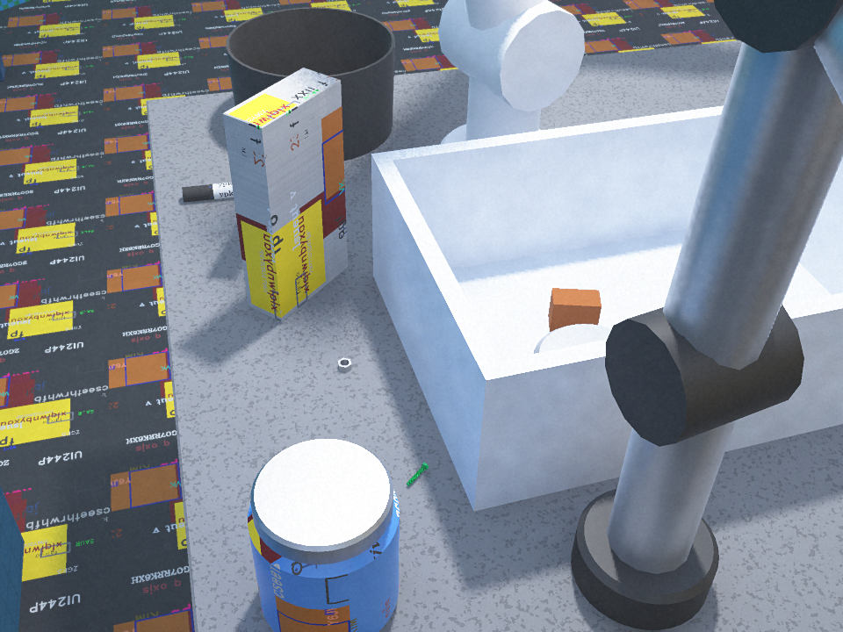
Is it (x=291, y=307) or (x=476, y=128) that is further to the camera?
(x=476, y=128)

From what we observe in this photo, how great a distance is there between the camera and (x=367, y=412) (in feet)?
2.186

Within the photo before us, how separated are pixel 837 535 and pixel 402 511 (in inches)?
11.07

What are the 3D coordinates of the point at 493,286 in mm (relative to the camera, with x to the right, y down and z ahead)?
(61, -25, 777)

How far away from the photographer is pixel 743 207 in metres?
0.365

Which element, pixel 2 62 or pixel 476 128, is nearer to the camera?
pixel 476 128

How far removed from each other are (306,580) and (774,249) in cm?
27.8

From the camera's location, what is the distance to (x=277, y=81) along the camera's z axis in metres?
0.869

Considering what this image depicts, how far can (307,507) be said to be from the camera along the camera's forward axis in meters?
0.479

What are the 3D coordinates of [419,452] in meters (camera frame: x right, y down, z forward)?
(-0.002, 0.095, 0.639)

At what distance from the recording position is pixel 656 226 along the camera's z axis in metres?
0.833

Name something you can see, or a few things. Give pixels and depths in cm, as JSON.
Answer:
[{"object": "jar", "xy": [325, 538], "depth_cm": 46.4}, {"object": "block", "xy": [573, 307], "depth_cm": 71.6}]

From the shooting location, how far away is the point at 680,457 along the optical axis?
0.463 m

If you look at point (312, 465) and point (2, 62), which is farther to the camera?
point (2, 62)

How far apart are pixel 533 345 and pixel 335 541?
0.996 feet

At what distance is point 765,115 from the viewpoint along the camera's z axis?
1.113ft

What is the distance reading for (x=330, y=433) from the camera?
651 millimetres

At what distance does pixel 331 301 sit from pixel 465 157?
0.162m
